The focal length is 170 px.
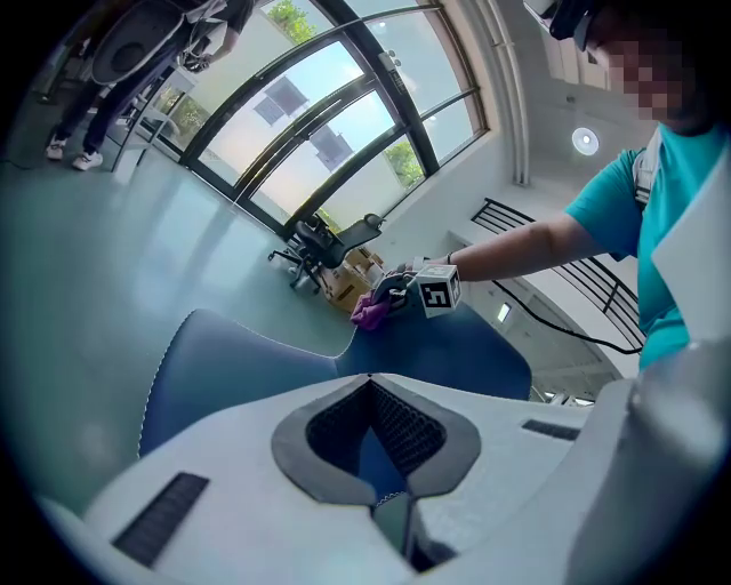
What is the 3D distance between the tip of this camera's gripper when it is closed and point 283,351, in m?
0.331

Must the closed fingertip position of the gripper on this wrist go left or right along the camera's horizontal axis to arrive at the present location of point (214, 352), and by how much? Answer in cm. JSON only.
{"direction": "left", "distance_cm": 26.1}

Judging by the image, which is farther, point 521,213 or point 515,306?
point 515,306

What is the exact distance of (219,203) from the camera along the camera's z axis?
1401mm

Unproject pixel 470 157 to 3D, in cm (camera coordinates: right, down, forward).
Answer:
(187.0, -247.7, 243.5)

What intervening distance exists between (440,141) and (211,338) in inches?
149.37

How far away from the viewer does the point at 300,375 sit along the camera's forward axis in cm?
34.3

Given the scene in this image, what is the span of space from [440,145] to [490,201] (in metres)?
1.772

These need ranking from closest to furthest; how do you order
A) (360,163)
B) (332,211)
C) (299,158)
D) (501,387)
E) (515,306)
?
(501,387), (299,158), (360,163), (332,211), (515,306)

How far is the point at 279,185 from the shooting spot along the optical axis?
73.31 inches

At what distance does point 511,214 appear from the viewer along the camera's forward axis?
9.394ft

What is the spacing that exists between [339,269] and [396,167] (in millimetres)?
1893

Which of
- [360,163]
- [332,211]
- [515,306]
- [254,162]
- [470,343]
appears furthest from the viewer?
[515,306]

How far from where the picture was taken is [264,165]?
5.270ft

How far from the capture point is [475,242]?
9.645 ft

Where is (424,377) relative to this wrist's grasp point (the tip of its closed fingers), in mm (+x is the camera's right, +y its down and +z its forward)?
(121, 146, 254)

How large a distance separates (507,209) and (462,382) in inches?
169.50

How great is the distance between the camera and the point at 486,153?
2.497m

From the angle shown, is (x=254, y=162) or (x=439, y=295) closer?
(x=439, y=295)

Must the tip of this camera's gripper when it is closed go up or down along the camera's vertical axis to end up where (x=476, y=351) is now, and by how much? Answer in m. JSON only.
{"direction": "down", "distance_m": 0.082}

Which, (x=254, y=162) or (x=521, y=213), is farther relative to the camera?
(x=521, y=213)

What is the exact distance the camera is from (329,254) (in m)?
1.686

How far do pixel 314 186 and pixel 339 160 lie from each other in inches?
19.47

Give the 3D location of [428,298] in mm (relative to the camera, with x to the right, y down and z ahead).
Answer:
(116, 15, 322)

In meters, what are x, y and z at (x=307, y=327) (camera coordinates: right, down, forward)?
(-0.486, 0.290, 1.328)

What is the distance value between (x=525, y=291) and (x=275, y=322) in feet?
13.908

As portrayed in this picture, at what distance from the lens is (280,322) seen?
1099 millimetres
